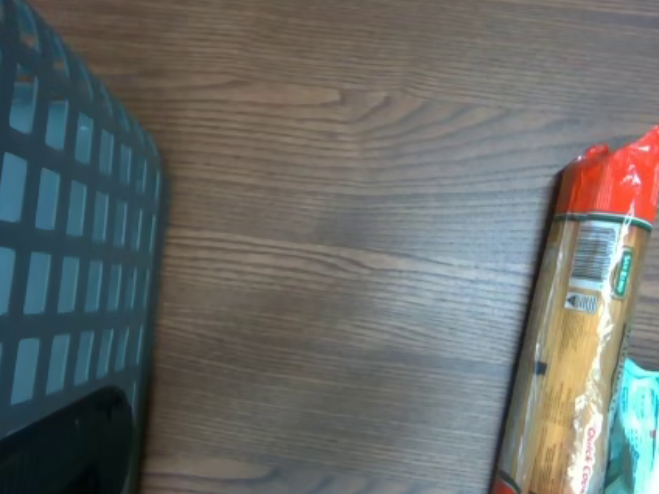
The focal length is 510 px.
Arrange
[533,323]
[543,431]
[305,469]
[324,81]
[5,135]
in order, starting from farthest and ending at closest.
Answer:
[324,81] → [305,469] → [533,323] → [543,431] → [5,135]

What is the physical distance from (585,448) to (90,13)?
18.97 inches

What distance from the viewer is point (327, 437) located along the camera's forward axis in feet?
1.19

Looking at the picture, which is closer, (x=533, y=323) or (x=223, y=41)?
(x=533, y=323)

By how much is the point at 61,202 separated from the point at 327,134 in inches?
7.87

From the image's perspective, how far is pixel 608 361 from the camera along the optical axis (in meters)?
0.30

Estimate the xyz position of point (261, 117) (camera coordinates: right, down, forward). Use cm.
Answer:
(-5.1, -10.0, 39.5)

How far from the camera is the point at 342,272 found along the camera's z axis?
37.3 centimetres

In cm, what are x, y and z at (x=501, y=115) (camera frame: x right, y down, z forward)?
(13.1, -10.0, 37.2)

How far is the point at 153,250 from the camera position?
0.36 metres

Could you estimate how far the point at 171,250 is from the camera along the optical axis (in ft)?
1.28

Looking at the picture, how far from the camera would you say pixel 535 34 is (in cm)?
37.6

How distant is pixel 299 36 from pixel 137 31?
129 millimetres

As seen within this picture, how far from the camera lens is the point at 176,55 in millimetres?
409

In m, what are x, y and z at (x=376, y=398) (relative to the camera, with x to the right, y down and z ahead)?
(0.035, 0.108, 0.360)

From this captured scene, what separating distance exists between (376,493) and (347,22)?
1.157 feet

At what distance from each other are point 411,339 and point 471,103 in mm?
184

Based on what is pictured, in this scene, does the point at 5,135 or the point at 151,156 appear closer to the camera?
the point at 5,135

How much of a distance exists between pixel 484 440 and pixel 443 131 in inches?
8.96

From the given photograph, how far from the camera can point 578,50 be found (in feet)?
1.21

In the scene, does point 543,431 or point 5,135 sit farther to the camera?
point 543,431

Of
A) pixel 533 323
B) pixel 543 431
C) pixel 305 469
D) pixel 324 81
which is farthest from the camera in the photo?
pixel 324 81

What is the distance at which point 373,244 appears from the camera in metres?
0.37
